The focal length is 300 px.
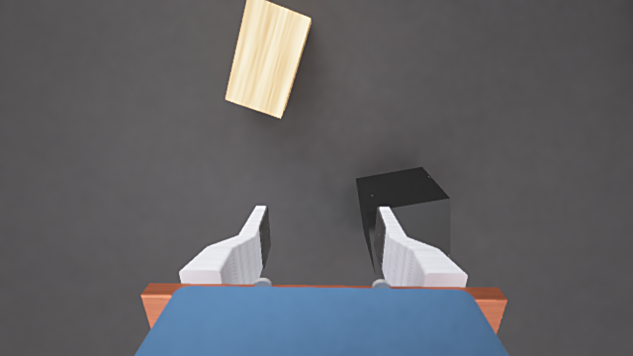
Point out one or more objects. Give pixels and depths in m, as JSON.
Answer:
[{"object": "block", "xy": [408, 208], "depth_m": 0.142}]

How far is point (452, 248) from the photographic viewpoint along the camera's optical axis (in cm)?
20.0

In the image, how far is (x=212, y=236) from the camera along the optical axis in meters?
0.20

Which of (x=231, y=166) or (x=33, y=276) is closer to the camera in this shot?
(x=231, y=166)

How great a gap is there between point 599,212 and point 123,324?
0.34 m

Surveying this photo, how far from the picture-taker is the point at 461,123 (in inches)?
6.51

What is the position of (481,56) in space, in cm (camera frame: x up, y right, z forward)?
(6.2, 8.4, 15.1)

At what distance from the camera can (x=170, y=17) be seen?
0.14 metres

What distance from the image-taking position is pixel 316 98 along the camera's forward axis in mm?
159

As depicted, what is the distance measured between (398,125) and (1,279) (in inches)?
11.30

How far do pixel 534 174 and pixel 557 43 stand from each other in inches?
2.86

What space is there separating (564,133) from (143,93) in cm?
23.3

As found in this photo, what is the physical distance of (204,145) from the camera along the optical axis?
17.0 cm

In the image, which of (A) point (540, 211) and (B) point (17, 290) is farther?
(B) point (17, 290)

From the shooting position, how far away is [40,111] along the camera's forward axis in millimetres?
161

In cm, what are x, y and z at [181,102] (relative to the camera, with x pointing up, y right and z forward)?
(4.1, -7.2, 16.0)

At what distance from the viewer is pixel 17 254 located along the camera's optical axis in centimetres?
19.9

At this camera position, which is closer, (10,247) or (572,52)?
(572,52)
